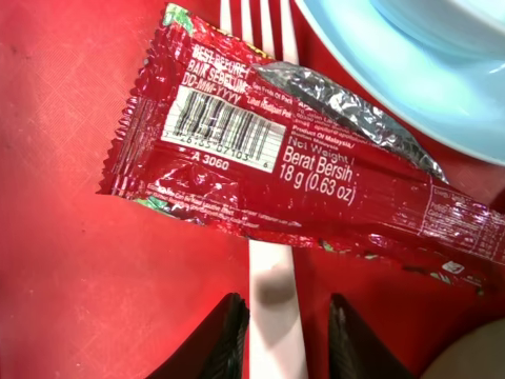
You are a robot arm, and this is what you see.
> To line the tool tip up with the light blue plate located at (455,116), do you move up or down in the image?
up
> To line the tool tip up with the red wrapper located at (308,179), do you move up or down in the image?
up
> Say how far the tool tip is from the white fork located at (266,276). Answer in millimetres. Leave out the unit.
18
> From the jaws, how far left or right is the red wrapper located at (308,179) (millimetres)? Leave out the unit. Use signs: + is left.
-7
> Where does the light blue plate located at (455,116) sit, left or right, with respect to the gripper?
right
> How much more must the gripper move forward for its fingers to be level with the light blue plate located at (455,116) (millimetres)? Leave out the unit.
32
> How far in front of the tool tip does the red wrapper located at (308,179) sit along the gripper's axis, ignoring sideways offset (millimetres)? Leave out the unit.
18
